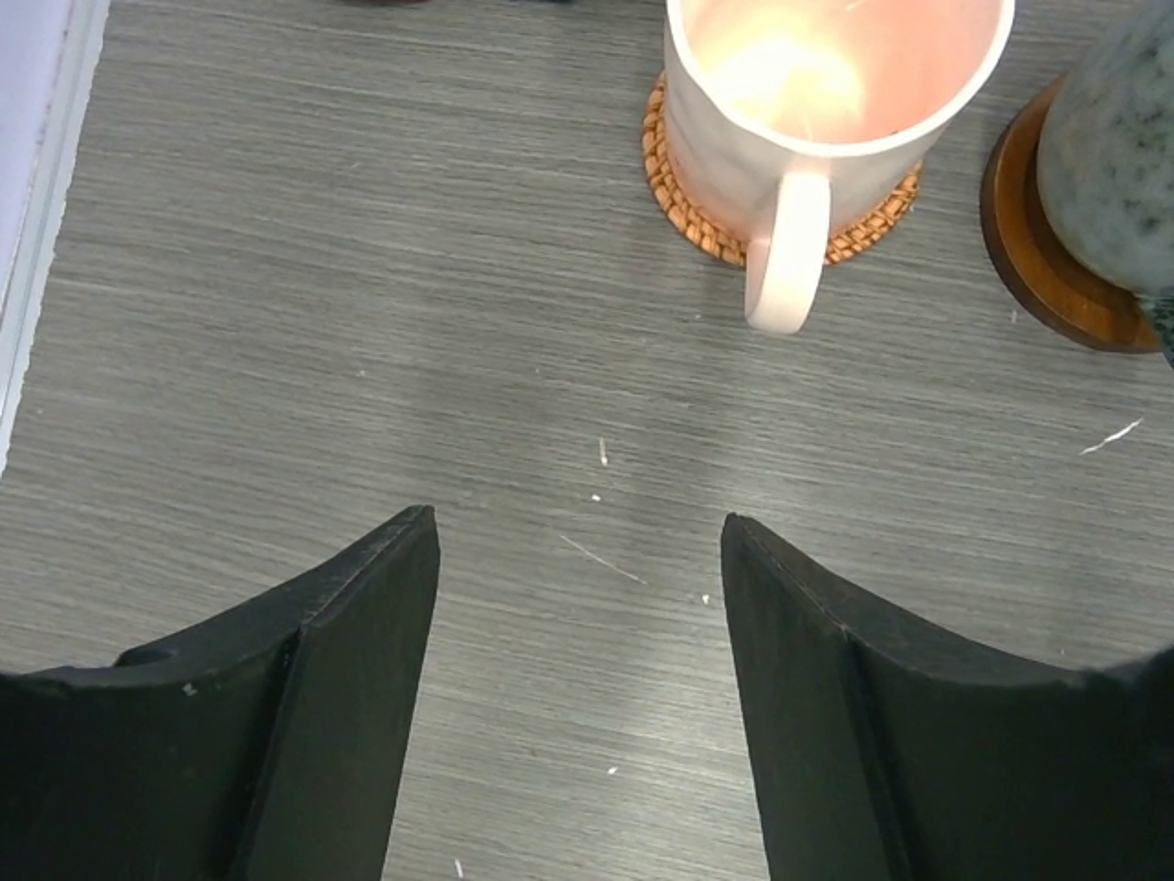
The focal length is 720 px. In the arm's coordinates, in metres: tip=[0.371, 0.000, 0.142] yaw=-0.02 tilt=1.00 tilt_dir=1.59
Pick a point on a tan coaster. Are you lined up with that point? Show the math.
Tan coaster: pixel (679, 210)
Spot straight below the gripper: (602, 525)
Gap right in the image: about 0.030 m
Gap up in the image: about 0.120 m
Image right, in the arm's axes = (cos(yaw), sin(yaw)) = (cos(-0.02), sin(-0.02)) = (1.000, -0.020)
Image up, in the arm's axes = (-sin(yaw), cos(yaw)) = (0.020, 1.000)
Move = gap right * image right + gap up * image up = 0.030 * (1.000, -0.020) + 0.120 * (0.020, 1.000) = (0.032, 0.119) m
Target = tip + move = (0.371, 0.000) + (0.032, 0.119) = (0.403, 0.119) m
Distance to move = sqrt(0.032^2 + 0.119^2) = 0.123 m
Lined up (within 0.02 m)? 0.123 >= 0.02, so no
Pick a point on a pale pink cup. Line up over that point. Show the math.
Pale pink cup: pixel (804, 105)
Spot straight below the gripper: (602, 525)
Gap right in the image: about 0.075 m
Gap up in the image: about 0.155 m
Image right, in the arm's axes = (cos(yaw), sin(yaw)) = (cos(-0.02), sin(-0.02)) = (1.000, -0.020)
Image up, in the arm's axes = (-sin(yaw), cos(yaw)) = (0.020, 1.000)
Move = gap right * image right + gap up * image up = 0.075 * (1.000, -0.020) + 0.155 * (0.020, 1.000) = (0.078, 0.153) m
Target = tip + move = (0.371, 0.000) + (0.078, 0.153) = (0.449, 0.153) m
Distance to move = sqrt(0.078^2 + 0.153^2) = 0.172 m
Lined up to begin with (within 0.02 m)? 0.172 >= 0.02, so no
